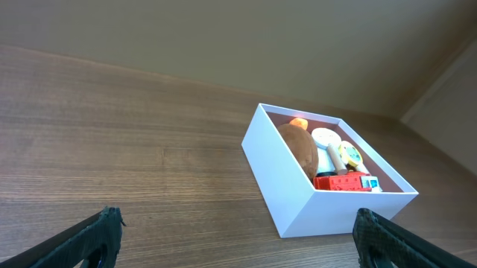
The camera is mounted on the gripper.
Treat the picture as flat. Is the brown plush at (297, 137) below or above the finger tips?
The brown plush at (297, 137) appears above the finger tips in the picture.
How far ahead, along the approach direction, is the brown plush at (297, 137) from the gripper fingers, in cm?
Close to 26.1 cm.
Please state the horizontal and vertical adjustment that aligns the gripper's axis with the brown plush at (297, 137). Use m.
Move 0.089 m right and 0.095 m down.
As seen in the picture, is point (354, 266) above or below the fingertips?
Point (354, 266) appears below the fingertips in the picture.
